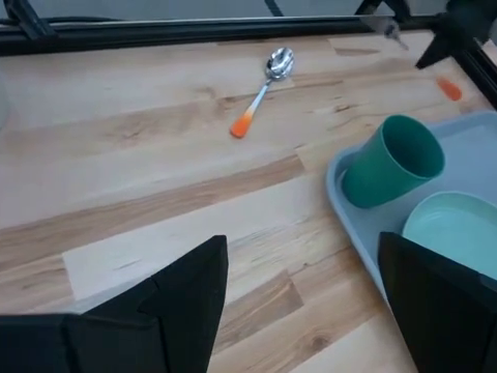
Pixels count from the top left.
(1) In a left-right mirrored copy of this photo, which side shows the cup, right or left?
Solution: left
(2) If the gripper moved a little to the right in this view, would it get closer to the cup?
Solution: yes
